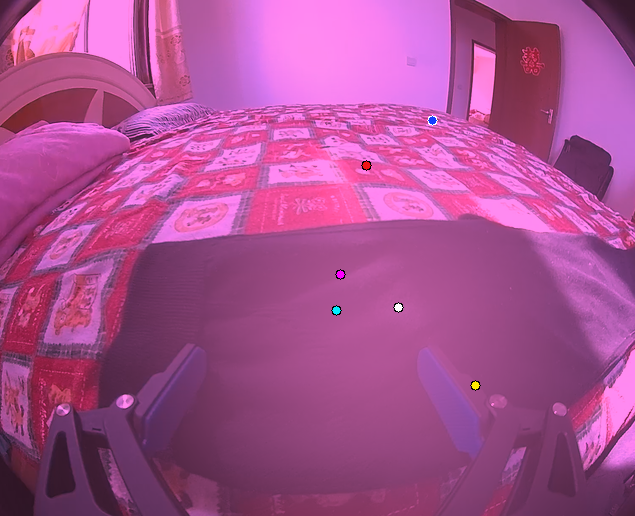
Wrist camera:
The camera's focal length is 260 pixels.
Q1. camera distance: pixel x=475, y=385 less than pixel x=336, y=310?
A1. Yes

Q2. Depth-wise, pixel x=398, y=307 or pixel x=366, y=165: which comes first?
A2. Pixel x=398, y=307

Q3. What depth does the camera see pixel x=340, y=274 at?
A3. ~141 millimetres

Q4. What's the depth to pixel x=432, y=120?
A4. ~862 millimetres

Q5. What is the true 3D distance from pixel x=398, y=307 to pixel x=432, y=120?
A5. ~1027 millimetres

